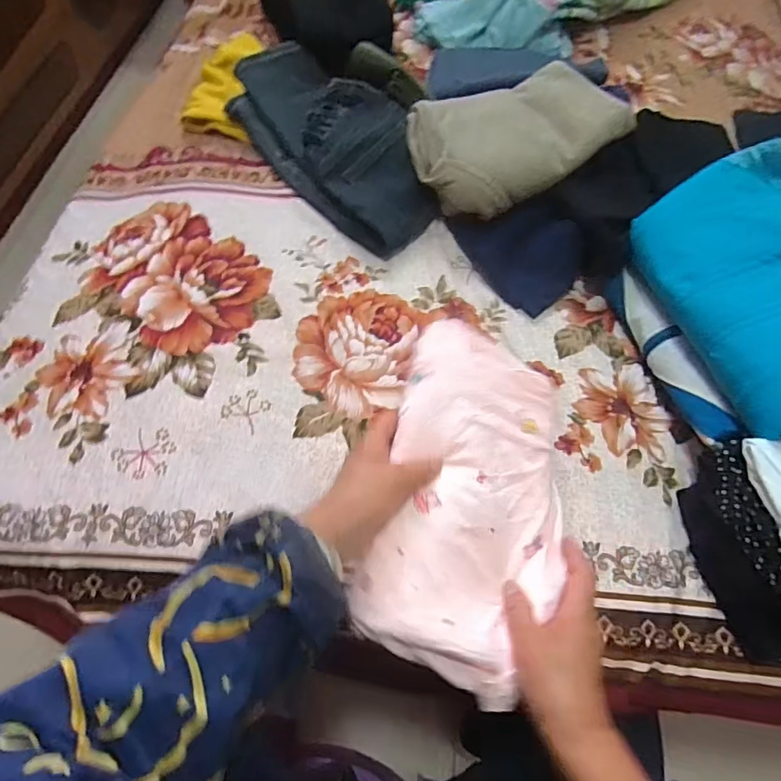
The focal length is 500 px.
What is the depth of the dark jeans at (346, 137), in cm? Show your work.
Endpoints: (239, 61), (431, 223)
Real span ~ 35.4 cm
Span in the image = sqrt((431 - 239)**2 + (223 - 61)**2) = 251 px
Depth = focal length * real span / span in the image = 500 * 35.4 / 251 = 70.5 cm
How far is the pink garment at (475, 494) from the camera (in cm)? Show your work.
Endpoints: (520, 359), (438, 675)
Real span ~ 28.0 cm
Span in the image = sqrt((520 - 438)**2 + (675 - 359)**2) = 326 px
Depth = focal length * real span / span in the image = 500 * 28.0 / 326 = 42.9 cm
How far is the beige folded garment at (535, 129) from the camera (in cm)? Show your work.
Endpoints: (415, 173), (632, 107)
Real span ~ 30.5 cm
Span in the image = sqrt((632 - 415)**2 + (173 - 107)**2) = 227 px
Depth = focal length * real span / span in the image = 500 * 30.5 / 227 = 67.2 cm
